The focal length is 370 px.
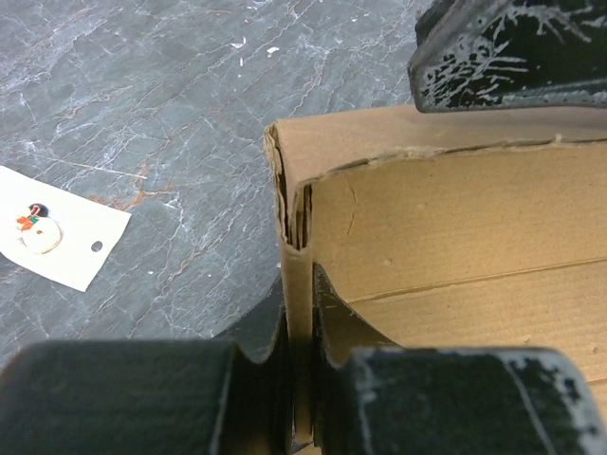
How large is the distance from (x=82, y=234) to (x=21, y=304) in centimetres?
4.1

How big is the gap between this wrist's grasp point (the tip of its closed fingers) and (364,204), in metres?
0.045

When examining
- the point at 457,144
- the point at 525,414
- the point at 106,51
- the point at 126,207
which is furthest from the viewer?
the point at 106,51

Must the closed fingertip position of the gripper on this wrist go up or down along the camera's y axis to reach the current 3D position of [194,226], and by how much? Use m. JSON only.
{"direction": "up", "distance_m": 0.021}

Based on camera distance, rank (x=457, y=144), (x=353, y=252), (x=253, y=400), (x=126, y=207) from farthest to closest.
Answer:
(x=126, y=207)
(x=353, y=252)
(x=457, y=144)
(x=253, y=400)

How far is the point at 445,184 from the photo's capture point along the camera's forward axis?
0.171 meters

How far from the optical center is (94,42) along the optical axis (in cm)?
25.9

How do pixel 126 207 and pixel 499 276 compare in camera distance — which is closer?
pixel 499 276

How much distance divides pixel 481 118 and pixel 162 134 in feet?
0.606

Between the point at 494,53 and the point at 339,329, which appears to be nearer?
the point at 494,53

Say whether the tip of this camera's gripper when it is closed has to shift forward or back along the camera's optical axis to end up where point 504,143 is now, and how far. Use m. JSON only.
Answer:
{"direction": "back", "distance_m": 0.067}

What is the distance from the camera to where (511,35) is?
0.062 metres

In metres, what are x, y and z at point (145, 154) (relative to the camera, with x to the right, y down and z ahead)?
(-0.094, -0.042, 0.213)

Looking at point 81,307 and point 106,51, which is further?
point 106,51

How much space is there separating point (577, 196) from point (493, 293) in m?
0.063

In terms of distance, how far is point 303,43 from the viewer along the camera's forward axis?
254 mm

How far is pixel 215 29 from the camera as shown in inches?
10.32

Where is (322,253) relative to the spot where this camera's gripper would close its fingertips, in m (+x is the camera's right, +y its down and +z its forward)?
(0.009, -0.008, 0.021)

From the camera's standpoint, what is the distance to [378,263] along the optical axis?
171mm

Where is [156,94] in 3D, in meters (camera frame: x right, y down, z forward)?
(-0.097, -0.085, 0.235)

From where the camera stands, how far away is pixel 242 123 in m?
0.222

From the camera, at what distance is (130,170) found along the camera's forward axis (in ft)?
0.684

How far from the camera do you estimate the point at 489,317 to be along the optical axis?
0.166m

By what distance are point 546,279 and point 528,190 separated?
0.140 ft

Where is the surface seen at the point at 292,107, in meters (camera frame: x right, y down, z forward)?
(-0.010, -0.074, 0.227)

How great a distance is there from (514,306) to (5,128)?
0.301 meters

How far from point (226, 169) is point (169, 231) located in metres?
0.046
